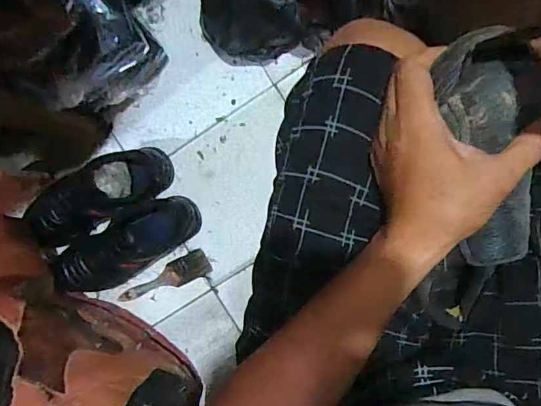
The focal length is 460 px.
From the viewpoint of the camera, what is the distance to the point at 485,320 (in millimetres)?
393

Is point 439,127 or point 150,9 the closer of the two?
point 439,127

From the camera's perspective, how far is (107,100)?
84.3 centimetres

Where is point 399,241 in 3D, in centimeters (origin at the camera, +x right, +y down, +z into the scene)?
(9.0, 2.7, 31.0)

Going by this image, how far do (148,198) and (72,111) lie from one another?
0.183 m

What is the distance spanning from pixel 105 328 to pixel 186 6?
58.4cm

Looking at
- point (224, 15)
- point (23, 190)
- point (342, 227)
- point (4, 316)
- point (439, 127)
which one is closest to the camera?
point (439, 127)

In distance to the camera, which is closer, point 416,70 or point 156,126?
point 416,70

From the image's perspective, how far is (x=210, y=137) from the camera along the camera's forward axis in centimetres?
87.6

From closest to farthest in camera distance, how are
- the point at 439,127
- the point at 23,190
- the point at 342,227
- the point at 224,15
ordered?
1. the point at 439,127
2. the point at 342,227
3. the point at 224,15
4. the point at 23,190

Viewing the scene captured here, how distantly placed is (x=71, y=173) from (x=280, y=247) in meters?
0.602

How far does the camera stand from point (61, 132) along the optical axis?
83.2 centimetres

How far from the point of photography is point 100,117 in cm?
86.5

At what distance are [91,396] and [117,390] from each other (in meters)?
0.041

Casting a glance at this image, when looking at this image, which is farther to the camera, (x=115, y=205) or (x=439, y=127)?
(x=115, y=205)

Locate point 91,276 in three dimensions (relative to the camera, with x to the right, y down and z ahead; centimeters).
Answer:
(-32.1, 13.7, 84.7)

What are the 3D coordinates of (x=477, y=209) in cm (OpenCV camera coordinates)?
(13.8, 0.5, 29.5)

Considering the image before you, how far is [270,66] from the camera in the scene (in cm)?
85.2

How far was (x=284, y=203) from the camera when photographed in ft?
1.265

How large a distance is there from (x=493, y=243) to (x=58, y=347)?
653 millimetres

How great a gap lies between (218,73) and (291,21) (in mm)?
201

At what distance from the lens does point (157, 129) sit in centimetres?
89.2

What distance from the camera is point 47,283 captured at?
0.811m
